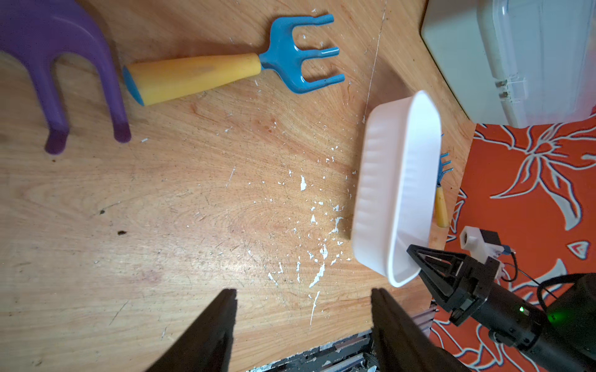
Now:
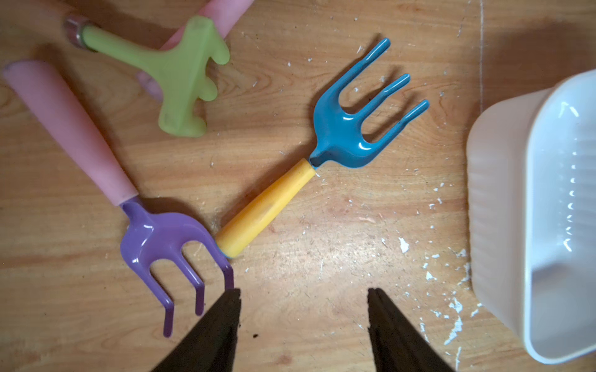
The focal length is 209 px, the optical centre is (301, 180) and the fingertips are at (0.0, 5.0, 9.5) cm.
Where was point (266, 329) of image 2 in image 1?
[140, 228]
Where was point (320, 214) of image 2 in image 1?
[247, 120]
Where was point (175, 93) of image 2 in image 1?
out of view
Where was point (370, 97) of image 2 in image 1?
[312, 48]
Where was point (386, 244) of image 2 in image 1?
[291, 177]
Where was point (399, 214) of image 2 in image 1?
[306, 155]
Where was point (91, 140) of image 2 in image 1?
out of view
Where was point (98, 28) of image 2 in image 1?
out of view
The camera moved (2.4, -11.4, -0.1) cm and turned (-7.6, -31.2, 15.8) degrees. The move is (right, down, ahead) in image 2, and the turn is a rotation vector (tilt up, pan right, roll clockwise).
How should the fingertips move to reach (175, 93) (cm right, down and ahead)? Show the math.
In image 1: out of view, so can't triangulate
Depth by eye ~ 13.8 cm
Right of the camera ~ -8.3 cm
Down from the camera ~ -5.3 cm
From the fingertips = (right, down, depth) - fingertips = (-8.3, -5.3, 13.8) - (0.0, 5.0, 9.5) = (-8.3, -10.3, 4.3) cm
Between the fingers? no
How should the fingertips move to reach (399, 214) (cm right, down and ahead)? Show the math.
In image 1: (306, 155)
Lens distortion: small
Corrected for the turn = (306, 155) rotated by (7.6, 31.2, -15.8) degrees = (421, 100)
Parallax in y = 100 - 214 = -114 px
Pixels from centre = 100 - 180 = -80 px
Depth = (focal length * move down - pixels from centre * move ahead) / parallax = (209 * (-11.4) - (-80) * (-0.1)) / (-114) = (-2382.6 - 8) / (-114) = -2390.6 / (-114) = 21.0 cm
Right of the camera = (x - centre x) * depth / focal length = (399 - 301) * 21.0 / 209 = 9.8 cm
Down from the camera = (y - centre y) * depth / focal length = (214 - 180) * 21.0 / 209 = 3.4 cm
From the fingertips = (right, down, depth) - fingertips = (9.8, 3.4, 21.0) - (0.0, 5.0, 9.5) = (9.8, -1.6, 11.5) cm
Between the fingers? no
